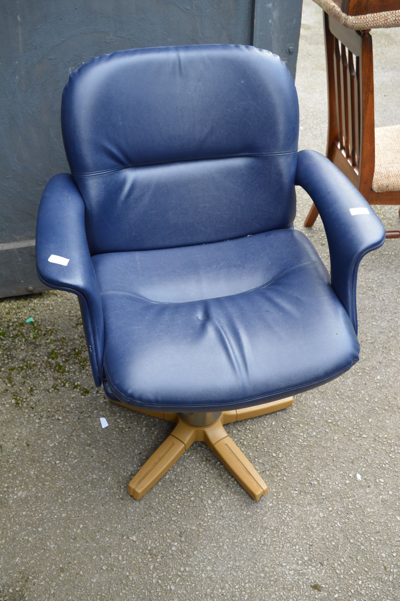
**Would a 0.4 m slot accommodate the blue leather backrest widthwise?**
No.

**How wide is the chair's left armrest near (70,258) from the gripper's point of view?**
Roughly 0.10 m.

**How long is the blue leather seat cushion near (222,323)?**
Roughly 0.48 m.

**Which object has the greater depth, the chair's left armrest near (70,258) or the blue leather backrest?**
The blue leather backrest.

